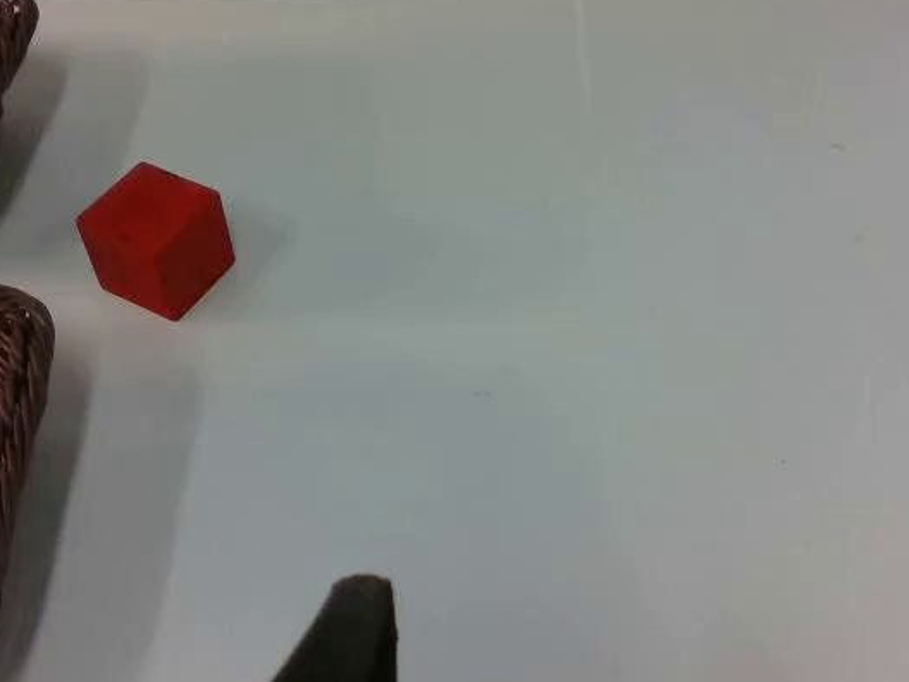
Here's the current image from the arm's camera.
Operator: Looking at the gripper camera image, is the red cube at <154, 231> narrower than 4 centimetres? True or false?
Robot: False.
Operator: Which way should someone move the red cube at <154, 231> so it appears centred left-to-right in the photo, with the camera unchanged?
Robot: Right.
